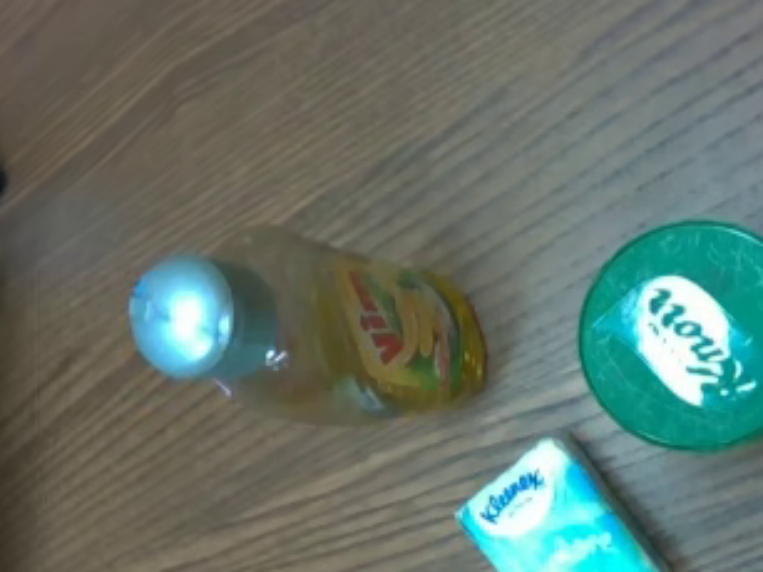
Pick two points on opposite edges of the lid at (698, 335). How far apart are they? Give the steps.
True span ≈ 6.3 cm
Opposite edges: (698, 222), (698, 448)
Span in the image = 448 − 222 = 226 px
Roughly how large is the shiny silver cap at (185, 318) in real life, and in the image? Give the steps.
True span ≈ 3.6 cm
Opposite edges: (130, 318), (274, 318)
Span in the image = 274 − 130 = 144 px
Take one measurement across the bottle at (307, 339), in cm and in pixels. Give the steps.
True span ≈ 5.2 cm
Opposite edges: (285, 416), (334, 249)
Span in the image = √((334 − 285)² + (416 − 249)²) = 174 px
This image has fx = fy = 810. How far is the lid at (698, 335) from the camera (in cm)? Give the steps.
Depth = focal length × true span ÷ span in the image = 810 × 6.3 ÷ 226 = 22.6 cm
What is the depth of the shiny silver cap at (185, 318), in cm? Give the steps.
Depth = focal length × true span ÷ span in the image = 810 × 3.6 ÷ 144 = 20.2 cm
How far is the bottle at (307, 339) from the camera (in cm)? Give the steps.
Depth = focal length × true span ÷ span in the image = 810 × 5.2 ÷ 174 = 24.2 cm
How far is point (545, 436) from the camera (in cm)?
32.8
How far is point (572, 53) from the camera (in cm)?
32.1
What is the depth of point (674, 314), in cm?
22.5
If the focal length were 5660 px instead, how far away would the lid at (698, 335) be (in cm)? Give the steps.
Depth = focal length × true span ÷ span in the image = 5660 × 6.3 ÷ 226 = 157.8 cm
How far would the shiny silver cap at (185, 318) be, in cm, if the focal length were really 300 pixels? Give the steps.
Depth = focal length × true span ÷ span in the image = 300 × 3.6 ÷ 144 = 7.5 cm
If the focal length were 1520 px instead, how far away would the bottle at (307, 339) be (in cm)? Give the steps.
Depth = focal length × true span ÷ span in the image = 1520 × 5.2 ÷ 174 = 45.4 cm
